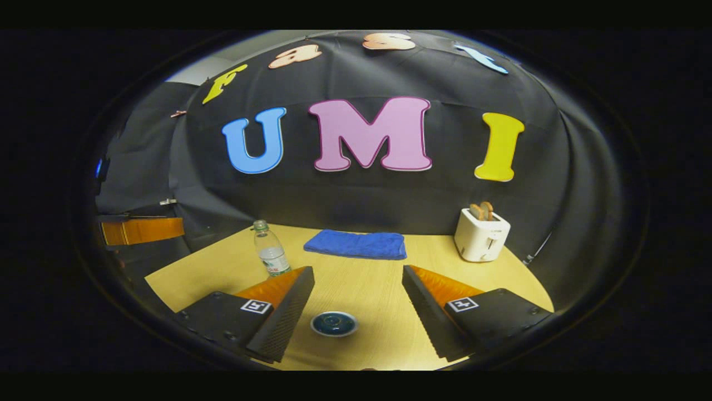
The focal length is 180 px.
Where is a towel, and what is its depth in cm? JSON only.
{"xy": [356, 244], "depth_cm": 61.3}
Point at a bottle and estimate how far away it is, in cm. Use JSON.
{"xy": [269, 255], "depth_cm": 35.1}
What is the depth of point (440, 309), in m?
0.074
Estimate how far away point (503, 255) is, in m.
0.470
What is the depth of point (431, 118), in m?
0.461
